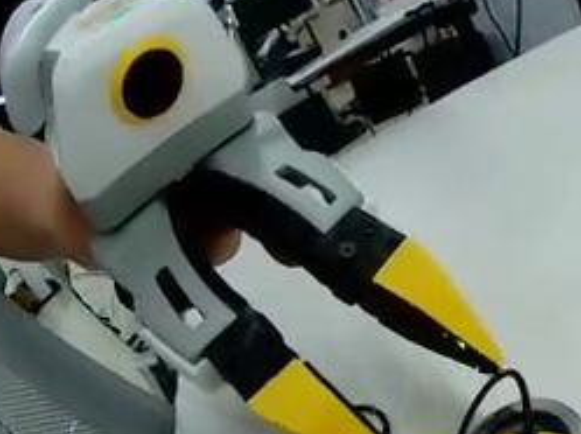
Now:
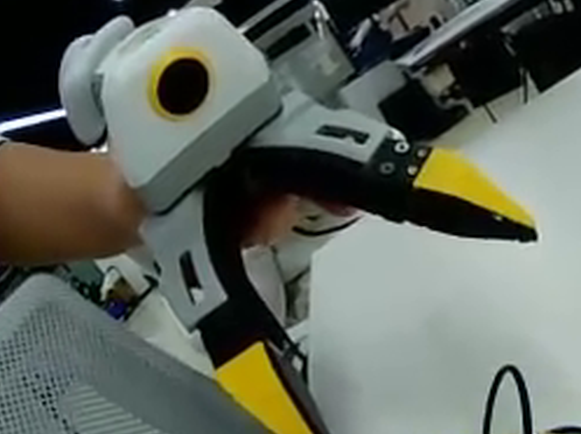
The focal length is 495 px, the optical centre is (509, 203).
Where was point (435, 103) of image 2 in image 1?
[335, 118]
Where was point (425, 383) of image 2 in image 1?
hidden
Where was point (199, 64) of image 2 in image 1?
moved
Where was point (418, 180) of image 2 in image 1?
moved
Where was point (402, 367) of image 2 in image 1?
hidden
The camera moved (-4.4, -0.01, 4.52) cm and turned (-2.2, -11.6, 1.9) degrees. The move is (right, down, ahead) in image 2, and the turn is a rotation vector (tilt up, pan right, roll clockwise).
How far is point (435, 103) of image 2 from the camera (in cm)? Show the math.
In image 1: (335, 118)
Lens distortion: too large to triangulate
Depth by eye ≈ 384.2 cm
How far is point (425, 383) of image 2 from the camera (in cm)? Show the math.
In image 1: hidden, so can't triangulate
Depth by eye ≈ 23.3 cm
